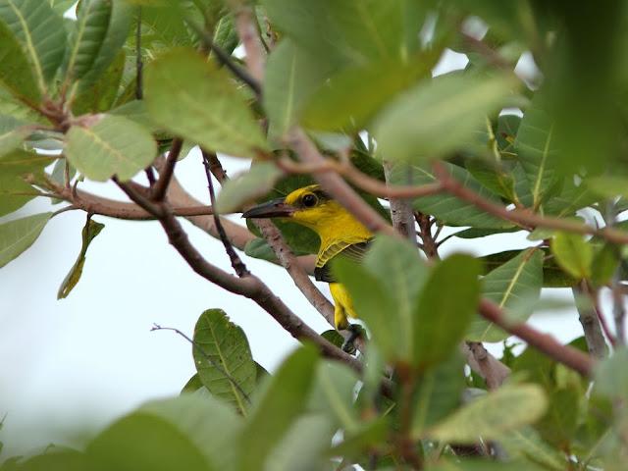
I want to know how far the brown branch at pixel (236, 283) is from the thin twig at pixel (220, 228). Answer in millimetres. 60
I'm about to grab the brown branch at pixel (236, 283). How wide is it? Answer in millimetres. 17
